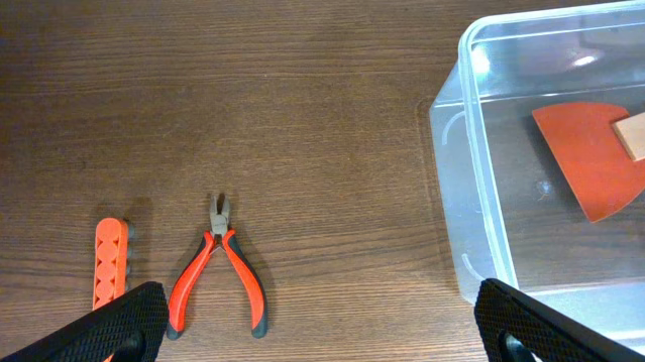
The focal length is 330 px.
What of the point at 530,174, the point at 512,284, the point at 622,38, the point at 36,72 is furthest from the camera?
the point at 36,72

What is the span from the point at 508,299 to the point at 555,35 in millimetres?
185

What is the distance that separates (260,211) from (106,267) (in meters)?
0.118

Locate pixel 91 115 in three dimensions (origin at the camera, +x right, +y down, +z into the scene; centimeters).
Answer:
(-20.2, -5.7, 28.5)

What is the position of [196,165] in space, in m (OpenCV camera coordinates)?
(-0.106, -0.013, 0.275)

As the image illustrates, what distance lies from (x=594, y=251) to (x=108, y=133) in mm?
413

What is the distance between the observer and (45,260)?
10.31 inches

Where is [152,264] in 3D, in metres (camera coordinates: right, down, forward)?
(-0.135, 0.067, 0.260)

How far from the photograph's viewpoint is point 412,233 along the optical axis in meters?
0.261

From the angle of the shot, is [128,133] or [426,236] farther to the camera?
[128,133]

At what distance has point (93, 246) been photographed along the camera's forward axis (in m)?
0.263

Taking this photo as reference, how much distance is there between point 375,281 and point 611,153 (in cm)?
21.8

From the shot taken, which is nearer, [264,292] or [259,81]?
[264,292]

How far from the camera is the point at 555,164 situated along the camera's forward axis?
270 mm

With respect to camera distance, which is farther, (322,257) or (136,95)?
(136,95)

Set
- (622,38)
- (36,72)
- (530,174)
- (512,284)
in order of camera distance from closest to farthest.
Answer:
(512,284)
(622,38)
(530,174)
(36,72)

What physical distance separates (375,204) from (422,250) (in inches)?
2.03

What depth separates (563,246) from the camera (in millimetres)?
258

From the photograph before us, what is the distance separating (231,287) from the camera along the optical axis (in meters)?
0.255

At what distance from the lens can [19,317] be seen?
10.00 inches

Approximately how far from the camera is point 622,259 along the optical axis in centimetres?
25.5

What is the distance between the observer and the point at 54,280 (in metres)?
0.259

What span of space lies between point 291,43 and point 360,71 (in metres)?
0.068
